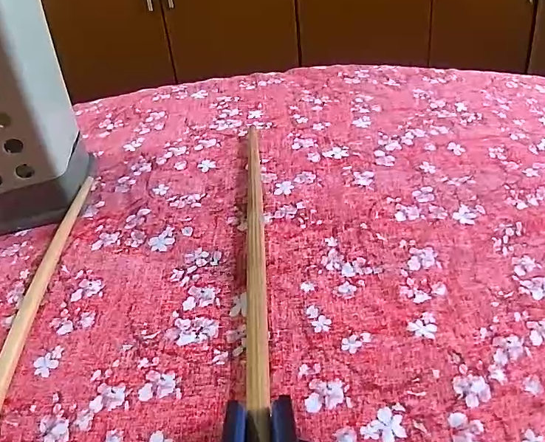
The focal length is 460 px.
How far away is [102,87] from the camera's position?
135.0cm

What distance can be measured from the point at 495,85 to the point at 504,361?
0.826ft

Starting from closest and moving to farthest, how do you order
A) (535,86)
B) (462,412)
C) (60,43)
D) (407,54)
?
1. (462,412)
2. (535,86)
3. (60,43)
4. (407,54)

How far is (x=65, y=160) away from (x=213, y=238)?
8.5cm

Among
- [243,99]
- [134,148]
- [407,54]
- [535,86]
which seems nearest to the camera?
[134,148]

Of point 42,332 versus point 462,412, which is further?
point 42,332

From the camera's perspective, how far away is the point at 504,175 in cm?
21.2

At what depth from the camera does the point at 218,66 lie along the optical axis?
1.36 metres

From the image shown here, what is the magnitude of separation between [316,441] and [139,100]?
0.26 m

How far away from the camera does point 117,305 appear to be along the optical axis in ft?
0.53

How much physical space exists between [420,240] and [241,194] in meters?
0.08

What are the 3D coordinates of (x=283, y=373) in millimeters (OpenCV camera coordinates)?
(3, 47, 136)

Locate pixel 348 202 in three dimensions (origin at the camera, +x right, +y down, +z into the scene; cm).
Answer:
(3.3, -0.9, 20.0)

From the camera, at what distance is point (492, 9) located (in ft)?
4.12

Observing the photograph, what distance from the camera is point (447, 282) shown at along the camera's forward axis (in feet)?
0.53

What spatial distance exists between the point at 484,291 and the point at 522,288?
1.7 cm

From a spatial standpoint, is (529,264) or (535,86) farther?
(535,86)

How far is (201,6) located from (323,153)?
118.2cm

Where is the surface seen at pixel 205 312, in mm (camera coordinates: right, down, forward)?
(-24, 32, 157)

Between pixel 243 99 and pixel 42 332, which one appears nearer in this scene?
pixel 42 332

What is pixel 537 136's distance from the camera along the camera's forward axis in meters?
0.25

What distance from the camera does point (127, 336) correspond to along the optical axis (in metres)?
0.15

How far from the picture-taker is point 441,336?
0.462ft
